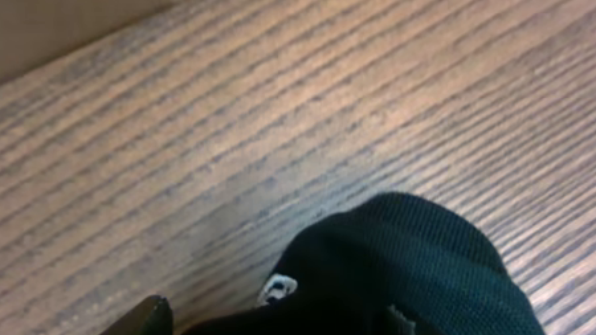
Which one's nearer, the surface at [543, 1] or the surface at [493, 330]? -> the surface at [493, 330]
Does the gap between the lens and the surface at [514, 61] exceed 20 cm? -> no
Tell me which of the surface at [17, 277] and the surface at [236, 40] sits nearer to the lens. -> the surface at [17, 277]
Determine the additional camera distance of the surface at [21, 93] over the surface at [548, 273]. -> 2.2 cm
